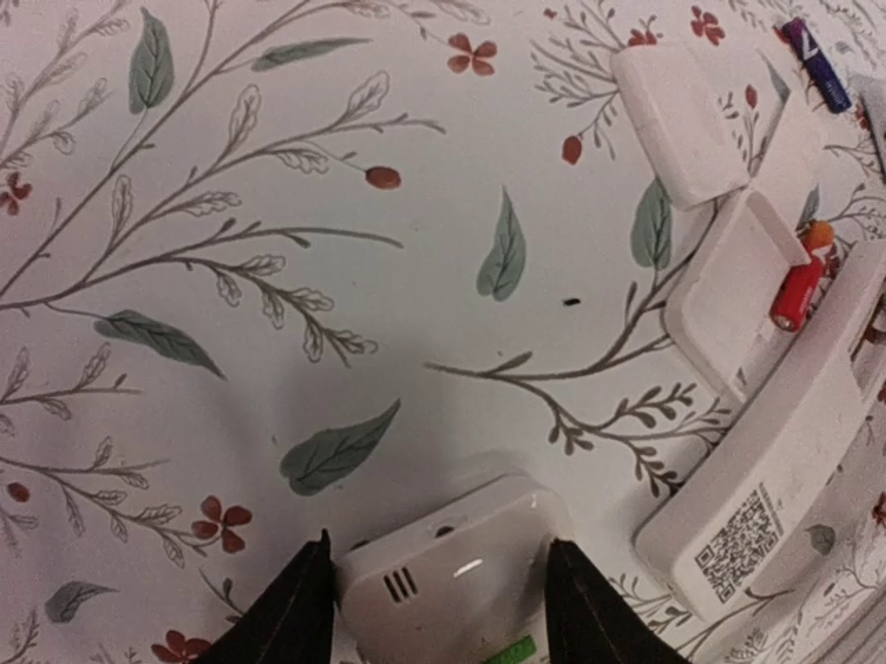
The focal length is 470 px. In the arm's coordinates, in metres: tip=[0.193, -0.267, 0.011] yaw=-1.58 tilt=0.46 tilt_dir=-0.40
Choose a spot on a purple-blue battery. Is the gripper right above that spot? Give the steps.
Purple-blue battery: at (807, 49)
Spot straight below the gripper: (440, 564)
Error right in the picture ≈ 0.155 m
Error up in the picture ≈ 0.162 m
Picture right, in the arm's axes = (cos(yaw), sin(yaw)) = (cos(-1.58), sin(-1.58)) = (-0.009, -1.000)
Picture up, in the arm's axes = (-sin(yaw), cos(yaw)) = (1.000, -0.009)
Move = error right · picture right + error up · picture up = 0.155 · (-0.009, -1.000) + 0.162 · (1.000, -0.009) = (0.161, -0.156) m
New position = tip + move = (0.193, -0.267) + (0.161, -0.156) = (0.354, -0.423) m
Length of the move = √(0.161² + (-0.156)²) = 0.224 m
Lined up (within 0.02 m)? 0.224 ≥ 0.02, so no
